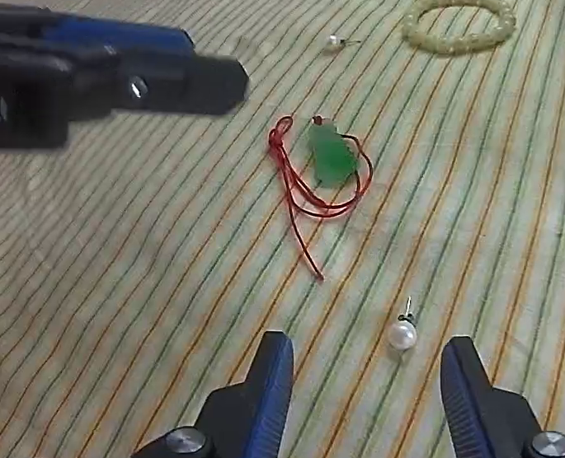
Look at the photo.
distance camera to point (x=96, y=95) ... 119 mm
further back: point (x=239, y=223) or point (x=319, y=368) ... point (x=239, y=223)
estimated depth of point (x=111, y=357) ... 175 mm
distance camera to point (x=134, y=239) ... 206 mm
